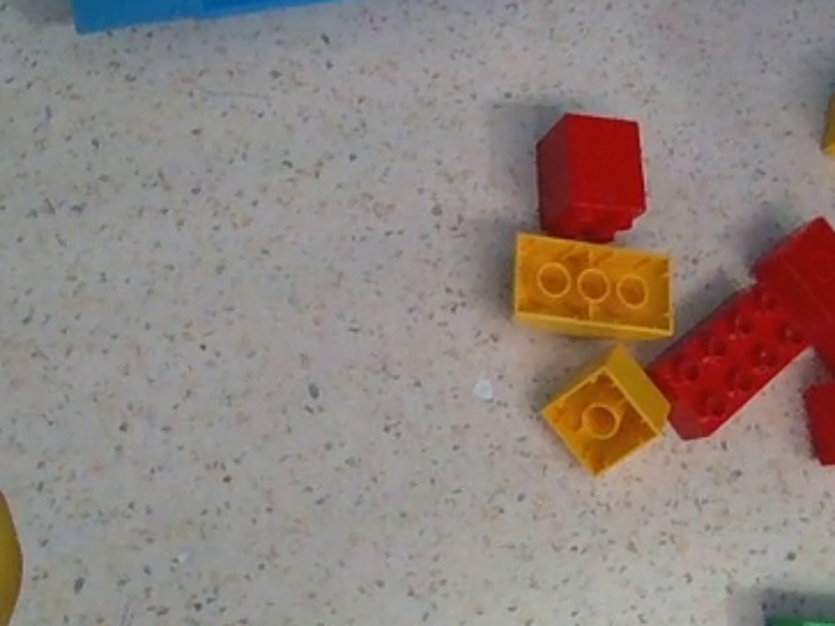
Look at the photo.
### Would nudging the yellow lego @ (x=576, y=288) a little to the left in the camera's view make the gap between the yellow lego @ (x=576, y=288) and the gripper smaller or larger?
smaller

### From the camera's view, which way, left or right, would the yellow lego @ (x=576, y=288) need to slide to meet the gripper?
left

